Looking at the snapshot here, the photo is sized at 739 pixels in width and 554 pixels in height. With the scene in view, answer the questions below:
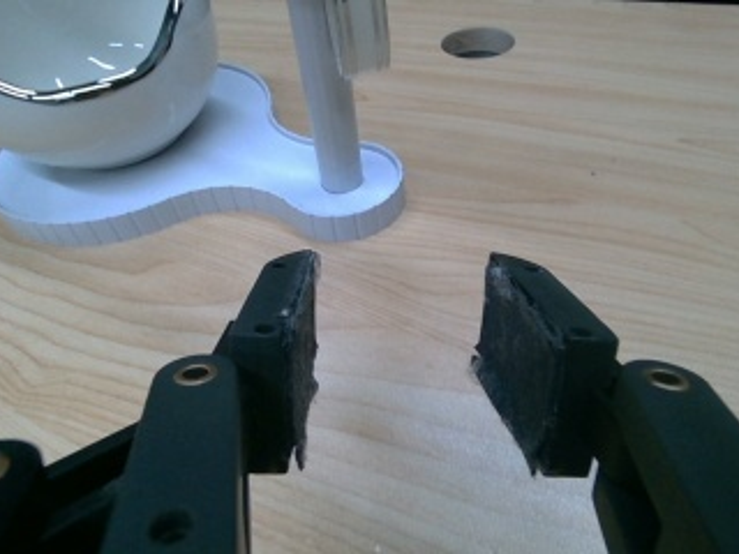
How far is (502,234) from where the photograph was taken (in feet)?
0.728

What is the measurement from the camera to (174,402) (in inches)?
2.55

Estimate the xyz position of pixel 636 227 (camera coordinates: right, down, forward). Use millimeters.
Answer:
(115, -21, 218)

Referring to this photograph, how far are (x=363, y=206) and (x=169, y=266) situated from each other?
0.308 feet

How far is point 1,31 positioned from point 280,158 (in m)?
0.157

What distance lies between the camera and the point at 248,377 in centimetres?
7.7

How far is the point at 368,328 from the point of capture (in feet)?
0.641

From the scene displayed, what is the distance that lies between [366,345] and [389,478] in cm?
5.1

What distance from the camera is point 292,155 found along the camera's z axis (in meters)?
0.256

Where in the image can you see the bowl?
[56,79]

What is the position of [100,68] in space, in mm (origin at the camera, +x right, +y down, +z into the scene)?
(-156, -121, 286)

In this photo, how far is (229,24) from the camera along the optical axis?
1.387ft

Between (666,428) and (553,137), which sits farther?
(553,137)

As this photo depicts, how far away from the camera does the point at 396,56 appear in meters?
0.348

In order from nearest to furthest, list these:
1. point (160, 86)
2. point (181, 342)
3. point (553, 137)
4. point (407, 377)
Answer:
point (407, 377) → point (181, 342) → point (160, 86) → point (553, 137)

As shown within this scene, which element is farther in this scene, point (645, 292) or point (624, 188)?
point (624, 188)

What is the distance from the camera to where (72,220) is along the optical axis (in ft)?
0.786

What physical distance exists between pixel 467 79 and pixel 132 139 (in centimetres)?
20.1
